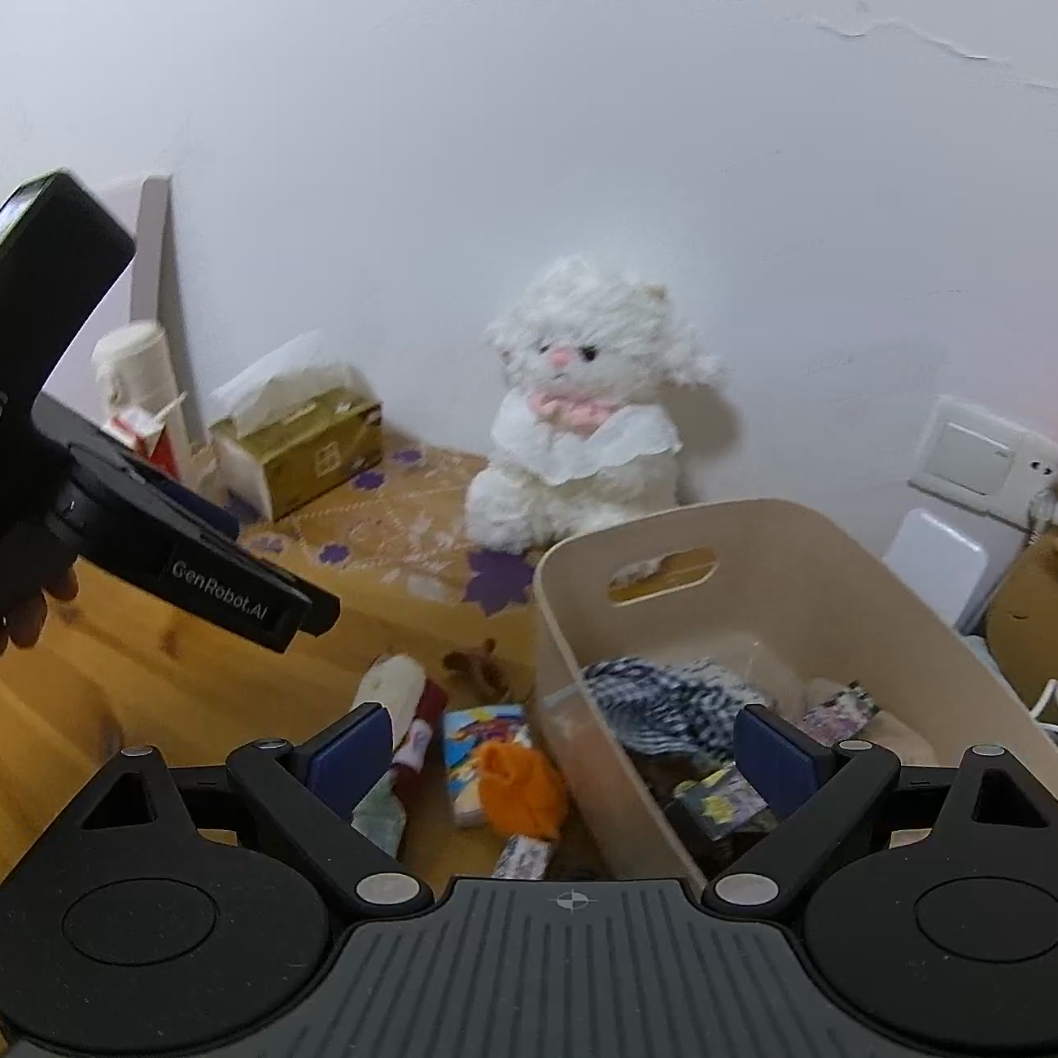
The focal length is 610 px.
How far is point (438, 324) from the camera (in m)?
0.501
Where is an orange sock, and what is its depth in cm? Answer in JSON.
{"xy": [523, 795], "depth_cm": 28.2}
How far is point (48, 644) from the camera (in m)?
0.336
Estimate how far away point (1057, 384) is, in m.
0.373
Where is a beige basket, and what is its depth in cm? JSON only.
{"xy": [785, 601], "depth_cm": 39.1}
